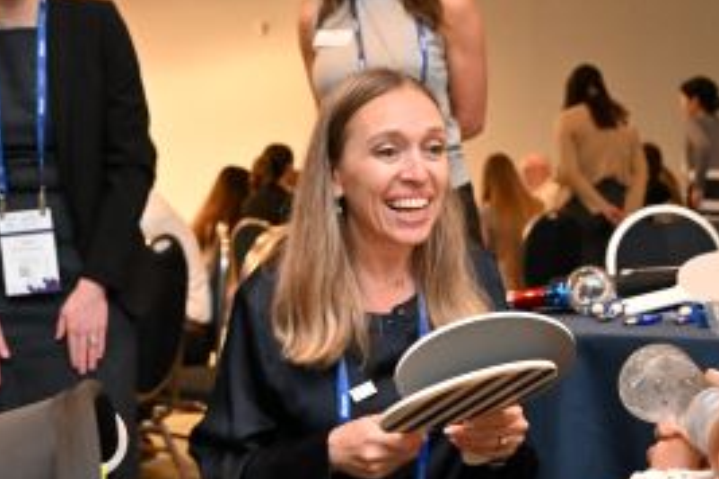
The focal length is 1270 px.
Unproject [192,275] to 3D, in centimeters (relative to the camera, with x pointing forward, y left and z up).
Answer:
(460, 61, -13)

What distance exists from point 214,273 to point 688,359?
3213mm

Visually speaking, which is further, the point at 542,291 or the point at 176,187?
the point at 176,187

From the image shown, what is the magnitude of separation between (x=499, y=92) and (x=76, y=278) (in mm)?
9408

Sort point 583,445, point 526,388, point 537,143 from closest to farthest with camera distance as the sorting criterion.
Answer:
1. point 526,388
2. point 583,445
3. point 537,143

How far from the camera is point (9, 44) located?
240cm

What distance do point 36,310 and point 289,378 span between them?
740 mm

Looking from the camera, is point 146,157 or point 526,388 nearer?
point 526,388

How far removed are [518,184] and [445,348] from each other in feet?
24.7

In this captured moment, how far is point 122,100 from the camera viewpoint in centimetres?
246

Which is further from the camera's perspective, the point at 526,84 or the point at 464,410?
the point at 526,84

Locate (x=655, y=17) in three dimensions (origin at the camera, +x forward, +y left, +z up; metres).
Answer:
(10.61, -2.40, 1.81)

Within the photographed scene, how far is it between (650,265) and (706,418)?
1814 millimetres

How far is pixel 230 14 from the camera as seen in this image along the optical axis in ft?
43.4

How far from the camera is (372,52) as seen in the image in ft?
9.40

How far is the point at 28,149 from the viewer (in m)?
2.37

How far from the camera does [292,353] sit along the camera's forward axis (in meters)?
1.81

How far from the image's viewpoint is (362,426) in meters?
1.63

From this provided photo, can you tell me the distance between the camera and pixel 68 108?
2.37 metres

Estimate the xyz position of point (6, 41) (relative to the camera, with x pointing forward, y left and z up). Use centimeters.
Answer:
(240, 68, 38)

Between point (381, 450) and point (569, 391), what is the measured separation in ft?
2.40

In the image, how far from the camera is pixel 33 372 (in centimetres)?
235

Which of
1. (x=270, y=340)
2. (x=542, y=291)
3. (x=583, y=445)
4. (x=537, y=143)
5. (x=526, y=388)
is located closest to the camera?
(x=526, y=388)
